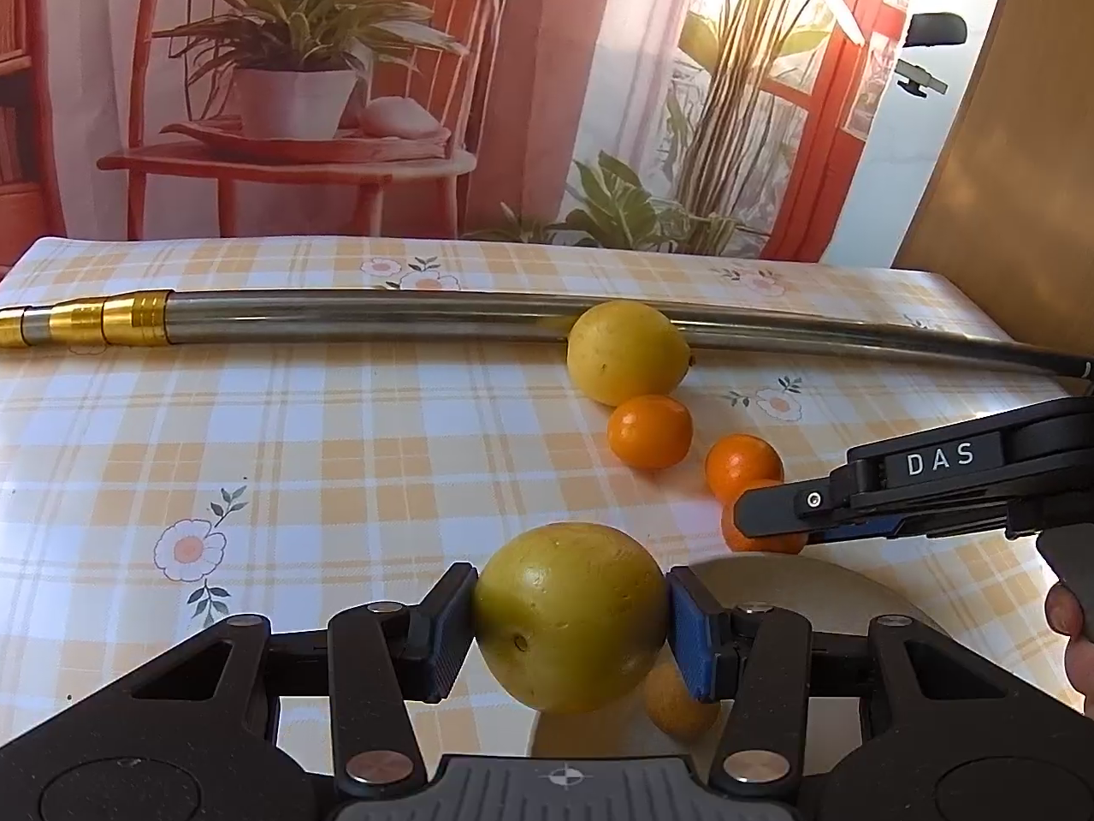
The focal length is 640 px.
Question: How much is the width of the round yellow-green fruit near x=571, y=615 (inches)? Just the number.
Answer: 1.5

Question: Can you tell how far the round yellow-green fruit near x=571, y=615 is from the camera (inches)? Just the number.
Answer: 4.6

